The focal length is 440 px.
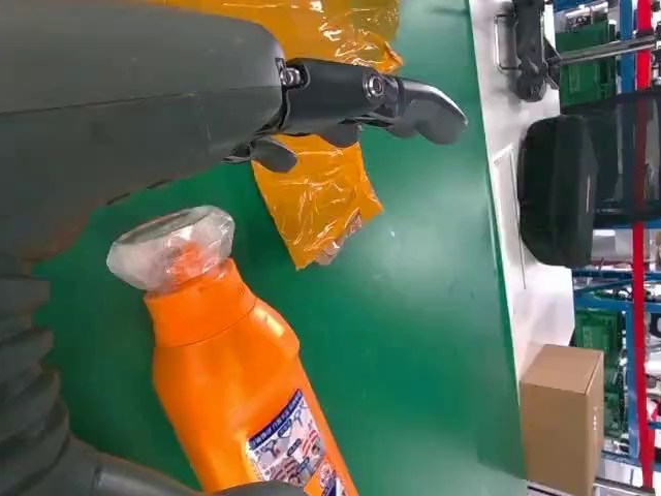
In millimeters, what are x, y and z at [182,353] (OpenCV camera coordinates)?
(-74, 53, 226)

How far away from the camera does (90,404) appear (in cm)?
22.9

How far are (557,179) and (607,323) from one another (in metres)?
1.872

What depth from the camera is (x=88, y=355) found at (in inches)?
8.99

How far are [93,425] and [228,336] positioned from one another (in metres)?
0.081

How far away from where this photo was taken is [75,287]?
0.225m

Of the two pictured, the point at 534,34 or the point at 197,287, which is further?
the point at 534,34

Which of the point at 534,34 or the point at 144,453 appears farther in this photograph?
the point at 534,34

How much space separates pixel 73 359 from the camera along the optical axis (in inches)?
8.80

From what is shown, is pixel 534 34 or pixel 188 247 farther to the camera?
pixel 534 34

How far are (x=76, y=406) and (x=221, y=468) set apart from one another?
0.078 metres

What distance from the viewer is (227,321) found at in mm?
230

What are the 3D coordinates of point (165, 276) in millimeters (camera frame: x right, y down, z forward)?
(-79, 14, 220)

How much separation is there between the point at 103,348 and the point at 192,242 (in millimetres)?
74

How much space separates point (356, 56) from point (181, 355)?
0.289 meters

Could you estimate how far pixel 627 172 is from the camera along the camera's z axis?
132.9 centimetres

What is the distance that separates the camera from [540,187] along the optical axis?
75.0 cm

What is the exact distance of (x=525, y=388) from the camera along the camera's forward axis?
78.7cm

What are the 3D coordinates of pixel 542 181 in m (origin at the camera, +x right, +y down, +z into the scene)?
(0.373, -0.117, 0.750)

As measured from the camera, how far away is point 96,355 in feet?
0.758

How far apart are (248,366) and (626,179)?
150.7cm
